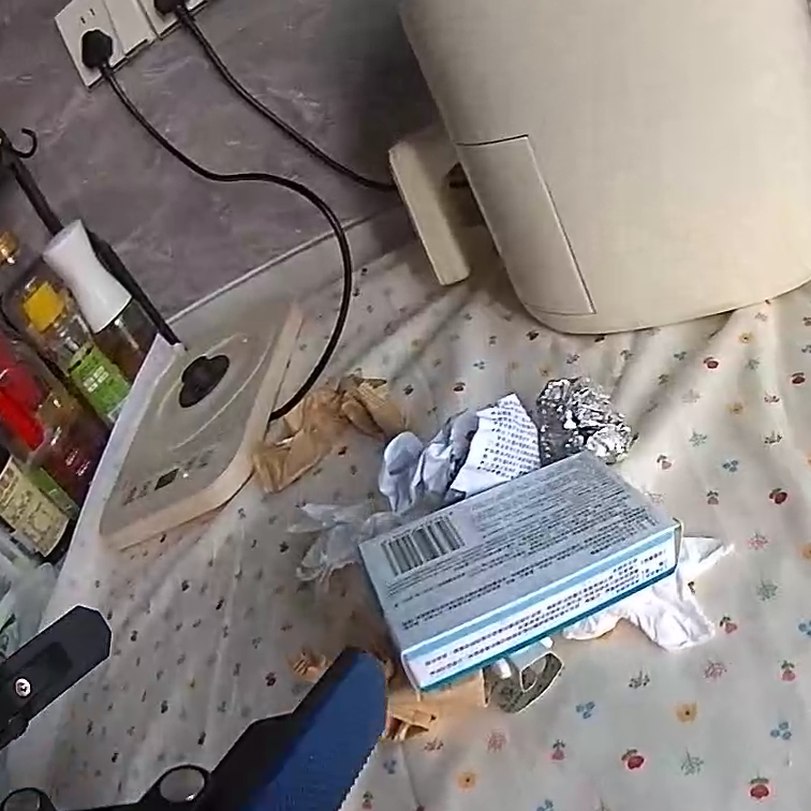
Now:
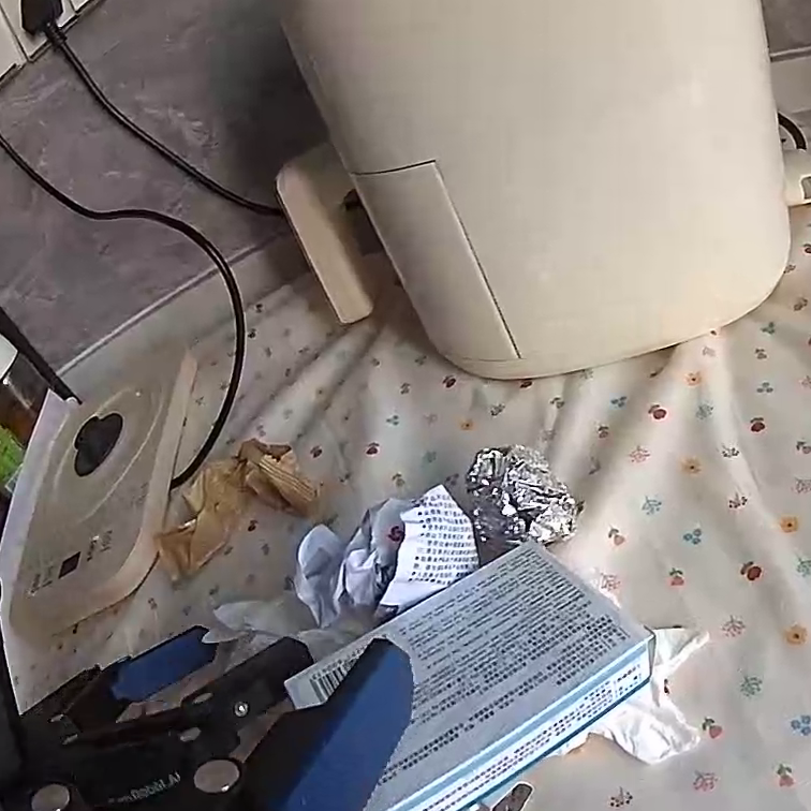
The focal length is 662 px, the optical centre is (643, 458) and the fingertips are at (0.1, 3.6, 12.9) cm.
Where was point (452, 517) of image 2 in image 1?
[520, 421]
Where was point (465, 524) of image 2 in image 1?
[531, 429]
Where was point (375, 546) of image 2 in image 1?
[452, 441]
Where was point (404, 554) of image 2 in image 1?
[476, 444]
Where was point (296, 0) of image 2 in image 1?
[413, 0]
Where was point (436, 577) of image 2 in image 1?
[501, 470]
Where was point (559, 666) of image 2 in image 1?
[595, 541]
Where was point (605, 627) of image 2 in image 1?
[638, 514]
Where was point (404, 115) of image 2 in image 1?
[502, 97]
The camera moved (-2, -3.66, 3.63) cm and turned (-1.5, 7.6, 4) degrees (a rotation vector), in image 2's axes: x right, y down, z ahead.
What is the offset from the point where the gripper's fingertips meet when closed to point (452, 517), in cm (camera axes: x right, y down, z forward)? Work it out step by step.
Same point in image 1: (520, 421)
Lens distortion: small
With the camera's turn undone = (520, 421) rotated by (1.5, -7.6, -4) degrees = (423, 414)
Disparity in y = 414 − 517 = -103 px
Pixels from centre = 414 − 458 = -44 px
Depth = (focal length × move down − pixels from centre × move ahead) / disparity = (662 × (-3.66) − (-44) × 3.63) / (-103) = (-2422.92 − (-159.72)) / (-103) = -2263.2 / (-103) = 22.0 cm
Right of the camera ≈ -6.5 cm
Down from the camera ≈ 2.0 cm
From the fingertips = (right, down, depth) − fingertips = (-6.5, 2.0, 22.0) − (0.1, 3.6, 12.9) = (-6.6, -1.6, 9.1) cm
Would the fingertips close on that exact spot? no
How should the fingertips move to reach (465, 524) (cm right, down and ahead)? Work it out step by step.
Same point in image 1: (531, 429)
Lens distortion: small
With the camera's turn undone = (531, 429) rotated by (1.5, -7.6, -4) degrees = (435, 422)
Disparity in y = 422 − 524 = -102 px
Pixels from centre = 422 − 458 = -36 px
Depth = (focal length × move down − pixels from centre × move ahead) / disparity = (662 × (-3.66) − (-36) × 3.63) / (-102) = (-2422.92 − (-130.68)) / (-102) = -2292.24 / (-102) = 22.5 cm
Right of the camera ≈ -6.2 cm
Down from the camera ≈ 2.3 cm
From the fingertips = (right, down, depth) − fingertips = (-6.2, 2.3, 22.5) − (0.1, 3.6, 12.9) = (-6.3, -1.3, 9.6) cm
Would the fingertips close on that exact spot? no
